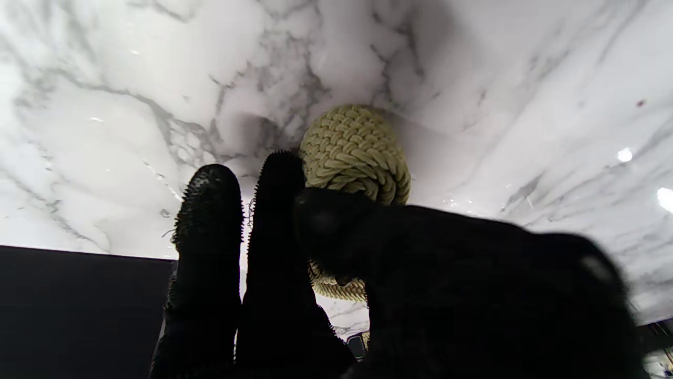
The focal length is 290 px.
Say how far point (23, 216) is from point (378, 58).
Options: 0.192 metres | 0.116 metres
0.192 metres
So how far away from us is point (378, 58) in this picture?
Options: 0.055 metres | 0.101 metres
0.101 metres
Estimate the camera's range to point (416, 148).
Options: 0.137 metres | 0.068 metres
0.137 metres
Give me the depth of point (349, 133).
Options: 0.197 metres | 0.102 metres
0.102 metres
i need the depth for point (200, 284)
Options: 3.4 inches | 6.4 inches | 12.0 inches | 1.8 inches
3.4 inches
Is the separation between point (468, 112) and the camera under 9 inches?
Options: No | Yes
Yes
